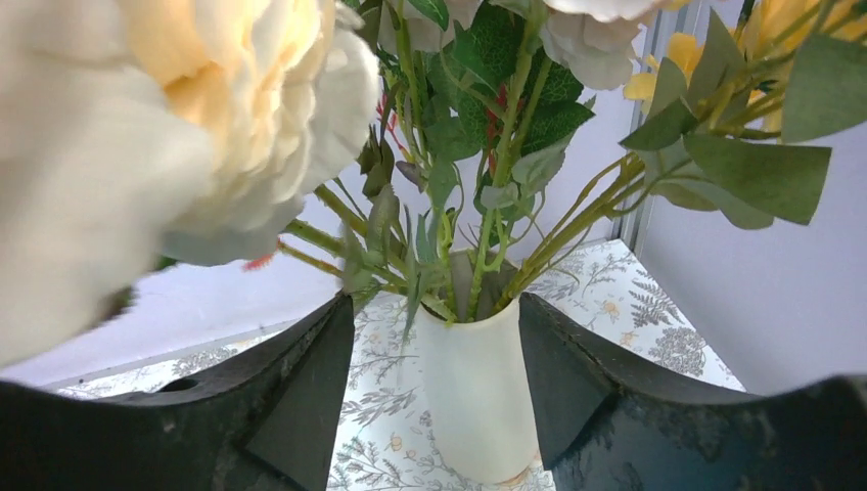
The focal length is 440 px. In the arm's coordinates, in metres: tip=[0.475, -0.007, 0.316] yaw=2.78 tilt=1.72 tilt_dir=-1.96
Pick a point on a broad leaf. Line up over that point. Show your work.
Broad leaf: at (826, 96)
Spot straight below the gripper: below the image
Gap right in the image ≈ 0.111 m
Gap up in the image ≈ 0.012 m
Image right, in the arm's axes = (cos(yaw), sin(yaw)) = (cos(2.78), sin(2.78)) = (-0.935, 0.354)
Image up, in the arm's axes = (-sin(yaw), cos(yaw)) = (-0.354, -0.935)
Move = gap right × image right + gap up × image up = 0.111 × (-0.935, 0.354) + 0.012 × (-0.354, -0.935) = (-0.108, 0.028) m
New position = tip + move = (0.475, -0.007) + (-0.108, 0.028) = (0.367, 0.021) m
Length of the move = √((-0.108)² + 0.028²) = 0.112 m
Lined up to begin with (within 0.02 m)? 0.112 ≥ 0.02, so no
